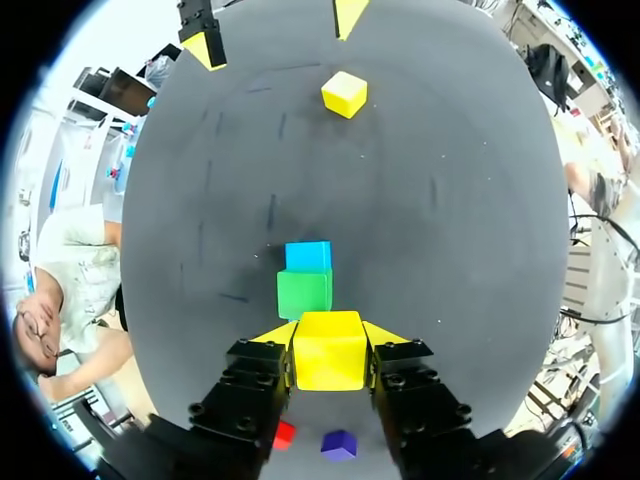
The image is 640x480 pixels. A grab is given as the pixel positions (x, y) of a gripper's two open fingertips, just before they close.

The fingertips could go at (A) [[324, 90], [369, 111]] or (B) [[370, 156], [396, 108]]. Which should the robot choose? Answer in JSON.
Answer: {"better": "A", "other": "misses"}

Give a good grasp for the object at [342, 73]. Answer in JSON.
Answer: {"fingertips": [[318, 89], [371, 117]]}

